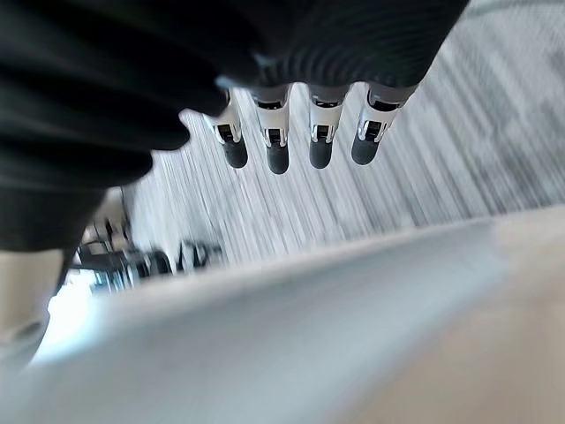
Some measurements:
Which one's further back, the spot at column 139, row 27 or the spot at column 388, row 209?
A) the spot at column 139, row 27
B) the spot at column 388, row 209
B

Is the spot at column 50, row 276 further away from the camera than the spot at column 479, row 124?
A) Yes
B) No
B

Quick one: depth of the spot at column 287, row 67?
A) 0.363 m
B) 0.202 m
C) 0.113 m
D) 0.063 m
D

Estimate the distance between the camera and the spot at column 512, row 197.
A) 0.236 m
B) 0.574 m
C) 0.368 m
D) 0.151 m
B

